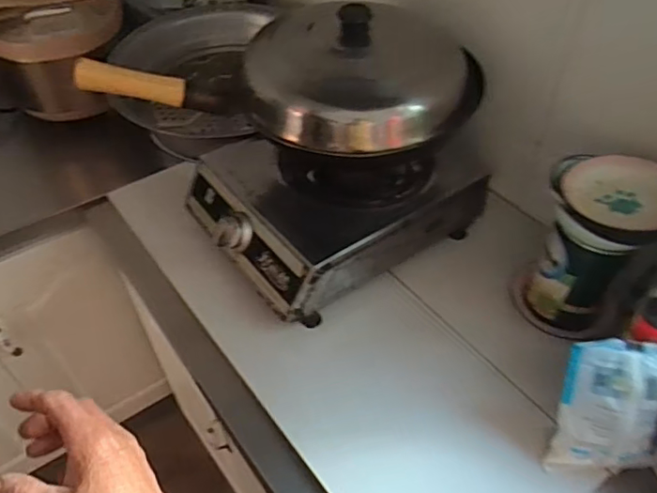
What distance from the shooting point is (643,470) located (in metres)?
0.62

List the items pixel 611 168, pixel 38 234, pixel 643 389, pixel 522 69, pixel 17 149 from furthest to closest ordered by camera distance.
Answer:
pixel 17 149, pixel 38 234, pixel 522 69, pixel 611 168, pixel 643 389

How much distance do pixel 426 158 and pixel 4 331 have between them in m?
0.80

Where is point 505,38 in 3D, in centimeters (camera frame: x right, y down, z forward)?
(26.9, -31.6, 85.3)

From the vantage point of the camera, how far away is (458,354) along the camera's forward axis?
2.372 ft

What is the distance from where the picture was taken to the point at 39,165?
47.90 inches

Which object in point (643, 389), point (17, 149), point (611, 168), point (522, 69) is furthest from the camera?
point (17, 149)

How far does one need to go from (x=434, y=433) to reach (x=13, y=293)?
77.7cm

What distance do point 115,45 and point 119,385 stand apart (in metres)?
0.74

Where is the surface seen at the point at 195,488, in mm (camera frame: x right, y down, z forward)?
(-343, 627, 1429)

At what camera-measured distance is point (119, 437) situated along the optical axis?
360mm

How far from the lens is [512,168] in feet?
2.96

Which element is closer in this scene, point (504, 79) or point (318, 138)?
point (318, 138)

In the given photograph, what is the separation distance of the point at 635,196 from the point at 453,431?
374 millimetres

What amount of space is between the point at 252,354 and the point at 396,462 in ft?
0.84

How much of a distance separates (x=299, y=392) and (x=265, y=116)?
0.39 m

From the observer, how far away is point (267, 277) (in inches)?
28.55

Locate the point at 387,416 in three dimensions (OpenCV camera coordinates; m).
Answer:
(0.084, 0.241, 0.780)

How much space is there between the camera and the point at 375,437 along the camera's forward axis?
30.84 inches

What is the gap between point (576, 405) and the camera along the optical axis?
0.57 m

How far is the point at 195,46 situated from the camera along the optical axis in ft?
3.54

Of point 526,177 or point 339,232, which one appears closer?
point 339,232
